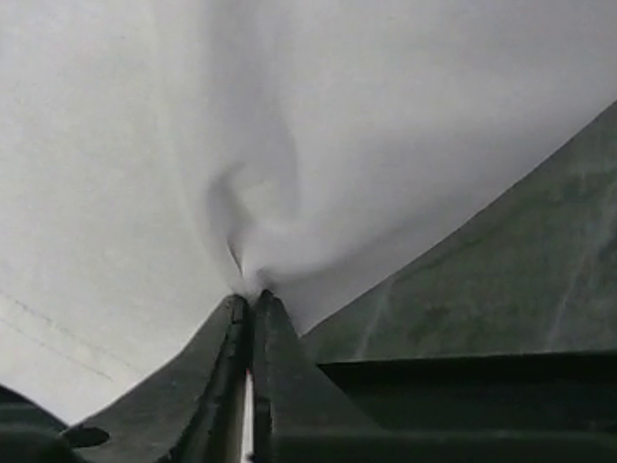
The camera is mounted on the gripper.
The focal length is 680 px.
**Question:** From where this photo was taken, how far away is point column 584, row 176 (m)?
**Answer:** roughly 0.132 m

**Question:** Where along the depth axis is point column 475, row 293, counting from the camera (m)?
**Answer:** roughly 0.145 m

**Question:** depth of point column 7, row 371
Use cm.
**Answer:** roughly 16.4 cm

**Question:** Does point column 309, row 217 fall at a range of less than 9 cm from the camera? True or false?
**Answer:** false

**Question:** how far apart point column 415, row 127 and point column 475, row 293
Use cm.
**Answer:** roughly 4.0 cm

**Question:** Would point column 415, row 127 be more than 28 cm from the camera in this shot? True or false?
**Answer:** false

